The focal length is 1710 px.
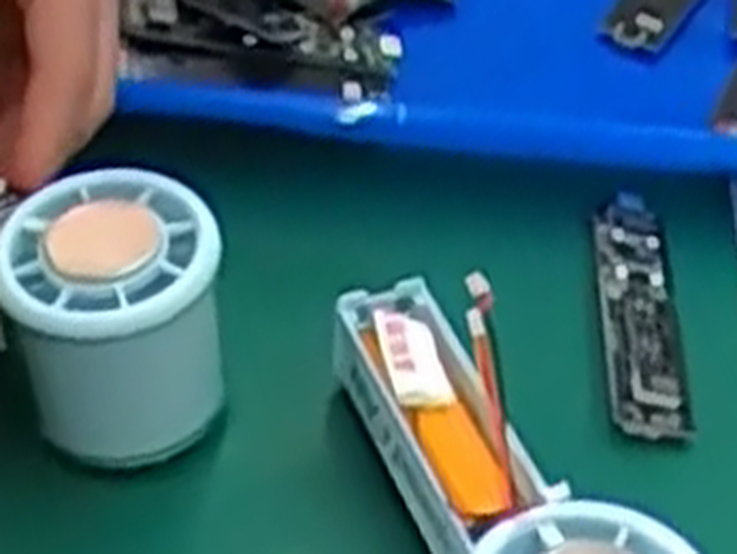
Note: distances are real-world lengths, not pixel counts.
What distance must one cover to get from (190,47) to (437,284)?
5.11 inches

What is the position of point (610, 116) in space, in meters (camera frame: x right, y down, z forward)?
(0.080, -0.053, 0.563)

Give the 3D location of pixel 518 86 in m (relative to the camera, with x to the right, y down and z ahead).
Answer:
(0.050, -0.063, 0.564)

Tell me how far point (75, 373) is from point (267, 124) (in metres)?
0.130

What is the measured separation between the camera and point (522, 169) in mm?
539

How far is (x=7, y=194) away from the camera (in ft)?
1.471

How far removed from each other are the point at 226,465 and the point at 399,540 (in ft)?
0.163

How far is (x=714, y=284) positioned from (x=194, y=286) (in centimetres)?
17.7

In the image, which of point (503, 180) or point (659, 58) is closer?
point (503, 180)

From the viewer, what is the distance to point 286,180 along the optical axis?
1.671 feet

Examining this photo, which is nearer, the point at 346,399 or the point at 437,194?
the point at 346,399

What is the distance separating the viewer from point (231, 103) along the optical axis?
0.526m

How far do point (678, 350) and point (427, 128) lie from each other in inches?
4.41

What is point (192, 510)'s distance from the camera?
457 mm

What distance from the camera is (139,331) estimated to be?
419 mm

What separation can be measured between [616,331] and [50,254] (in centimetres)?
16.8

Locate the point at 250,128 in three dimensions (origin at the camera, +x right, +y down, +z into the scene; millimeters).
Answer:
(-36, -46, 526)

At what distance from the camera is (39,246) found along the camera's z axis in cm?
43.3

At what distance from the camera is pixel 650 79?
0.584m

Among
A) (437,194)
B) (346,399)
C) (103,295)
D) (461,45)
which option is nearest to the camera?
(103,295)

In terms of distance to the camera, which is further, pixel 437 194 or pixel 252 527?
pixel 437 194

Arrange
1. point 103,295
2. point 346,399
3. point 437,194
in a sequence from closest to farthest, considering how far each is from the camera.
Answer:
point 103,295, point 346,399, point 437,194

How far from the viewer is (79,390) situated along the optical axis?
1.417ft
